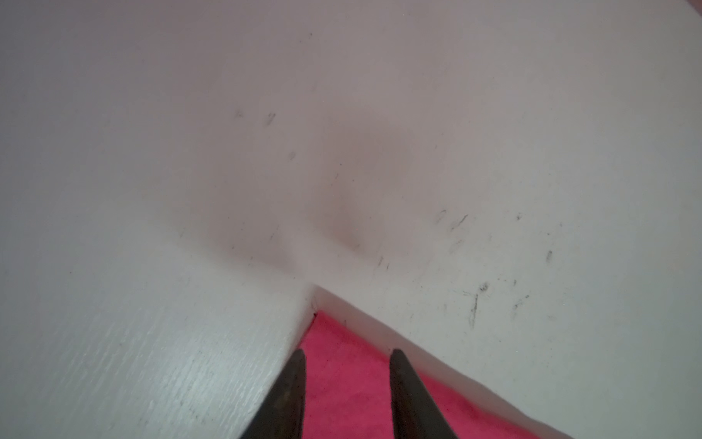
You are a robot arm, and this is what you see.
Q1. Am I right that the surface at column 431, row 250 is closer to the camera than the surface at column 626, row 383, or not?
A1. yes

Q2. The surface at column 642, row 93 is how far from the camera (metres)? Reply in plain English.
A2. It's about 0.155 meters away.

Q3. How far into the scene is the surface at column 439, row 274, counting from the camera (metres)? Reply in plain English.
A3. Around 0.138 meters.

Q4. dist the surface at column 527, row 137 to the surface at column 642, row 93 (metres)? Reply in plain English.
A4. I'd say 0.081 meters.

Q5. Compute the depth of the surface at column 182, row 391 in camera coordinates. I need it in metres. Reply in plain English.
A5. The depth is 0.119 meters.

